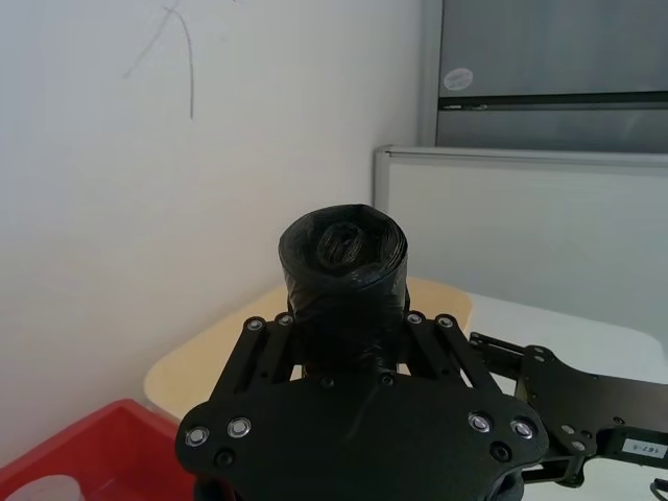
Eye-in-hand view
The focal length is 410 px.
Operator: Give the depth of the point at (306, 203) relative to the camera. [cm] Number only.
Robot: 63.3
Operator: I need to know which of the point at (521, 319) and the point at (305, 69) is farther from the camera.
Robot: point at (521, 319)
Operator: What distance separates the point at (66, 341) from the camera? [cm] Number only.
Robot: 37.6
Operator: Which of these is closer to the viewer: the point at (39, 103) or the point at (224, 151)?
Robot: point at (39, 103)
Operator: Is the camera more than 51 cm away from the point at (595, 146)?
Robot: Yep.
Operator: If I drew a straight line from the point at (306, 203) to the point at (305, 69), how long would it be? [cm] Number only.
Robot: 18.9
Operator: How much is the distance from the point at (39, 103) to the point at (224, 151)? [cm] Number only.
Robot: 19.3
